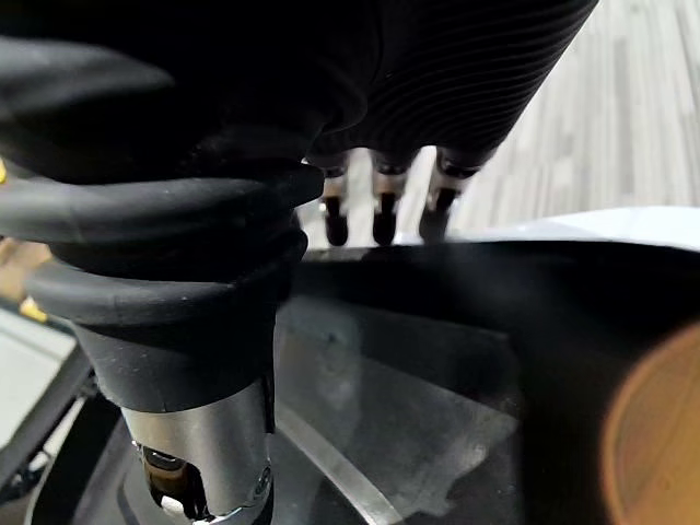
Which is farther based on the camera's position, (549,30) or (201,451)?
(201,451)

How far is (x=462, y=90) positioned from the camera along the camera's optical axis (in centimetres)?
7.6

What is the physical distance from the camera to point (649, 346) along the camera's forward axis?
0.136 meters

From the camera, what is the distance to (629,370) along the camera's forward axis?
0.140 metres

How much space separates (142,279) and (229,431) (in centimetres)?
5.5

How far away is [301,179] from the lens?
0.067 meters

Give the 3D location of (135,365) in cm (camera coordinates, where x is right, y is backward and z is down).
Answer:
(-4.1, -6.7, 1.8)

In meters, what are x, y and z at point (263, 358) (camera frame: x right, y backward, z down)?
(-0.019, -0.084, 0.021)

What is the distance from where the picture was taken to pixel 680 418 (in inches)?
4.57

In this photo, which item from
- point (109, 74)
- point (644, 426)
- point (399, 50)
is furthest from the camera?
point (644, 426)

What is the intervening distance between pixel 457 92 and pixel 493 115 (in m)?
0.019

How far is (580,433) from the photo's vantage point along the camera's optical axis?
0.148 meters

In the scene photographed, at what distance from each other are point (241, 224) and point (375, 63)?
0.125ft

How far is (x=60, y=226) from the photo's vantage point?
4.9 cm

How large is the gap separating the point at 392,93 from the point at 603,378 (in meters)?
0.152

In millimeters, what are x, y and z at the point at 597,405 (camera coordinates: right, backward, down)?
(113, -145, 56)

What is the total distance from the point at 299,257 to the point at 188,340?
1.14 inches

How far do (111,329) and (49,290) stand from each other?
12 mm

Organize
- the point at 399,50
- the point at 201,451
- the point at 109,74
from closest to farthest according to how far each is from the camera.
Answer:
the point at 109,74 → the point at 399,50 → the point at 201,451

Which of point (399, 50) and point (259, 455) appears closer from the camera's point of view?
point (399, 50)

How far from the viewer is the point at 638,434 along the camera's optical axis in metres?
0.131

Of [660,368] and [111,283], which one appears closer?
[111,283]

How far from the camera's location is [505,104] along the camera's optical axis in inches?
3.34
